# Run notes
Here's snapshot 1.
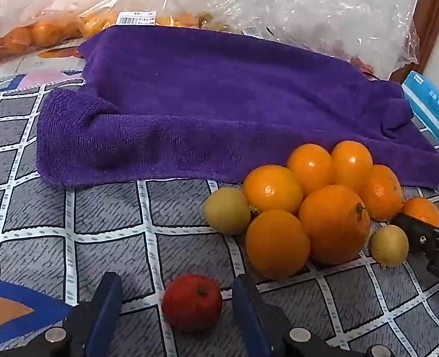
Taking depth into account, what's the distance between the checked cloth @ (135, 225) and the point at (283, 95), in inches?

The straight-line distance between the checked cloth @ (135, 225) and the point at (283, 95) is 8.5 inches.

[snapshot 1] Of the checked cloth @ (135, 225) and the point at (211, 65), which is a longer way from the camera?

Of the checked cloth @ (135, 225) and the point at (211, 65), the more remote from the camera is the point at (211, 65).

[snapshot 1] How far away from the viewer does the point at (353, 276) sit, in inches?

By my estimate, the point at (353, 276) is 5.8 inches from the camera.

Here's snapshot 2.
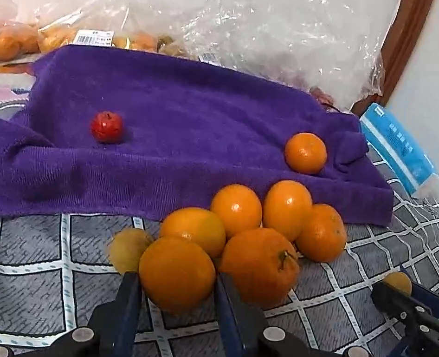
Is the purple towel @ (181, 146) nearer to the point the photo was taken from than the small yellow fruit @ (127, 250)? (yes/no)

No.

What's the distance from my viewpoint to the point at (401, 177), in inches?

Relative to the camera, the point at (401, 177) sits at a depth of 14.8 inches.

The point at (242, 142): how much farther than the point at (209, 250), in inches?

With the point at (209, 250) set to zero depth, the point at (242, 142) sits at 5.2 inches.

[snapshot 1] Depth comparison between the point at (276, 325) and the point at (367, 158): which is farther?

Between the point at (367, 158) and the point at (276, 325), the one that lies farther from the camera is the point at (367, 158).

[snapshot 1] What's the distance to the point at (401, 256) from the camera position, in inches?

Along the camera's viewing axis, the point at (401, 256) is 5.9 inches out.

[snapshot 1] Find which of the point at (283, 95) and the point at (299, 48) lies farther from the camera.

Given the point at (283, 95) and the point at (299, 48), the farther one from the lens is the point at (299, 48).

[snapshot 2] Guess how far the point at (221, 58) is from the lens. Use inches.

Measured from the camera, the point at (221, 58) is 14.5 inches away.

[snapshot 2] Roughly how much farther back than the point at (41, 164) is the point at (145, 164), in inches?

The point at (145, 164) sits deeper in the scene than the point at (41, 164), by 1.0 inches.

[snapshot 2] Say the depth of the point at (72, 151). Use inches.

Seen from the camera, the point at (72, 151) lies at a depth of 5.2 inches.

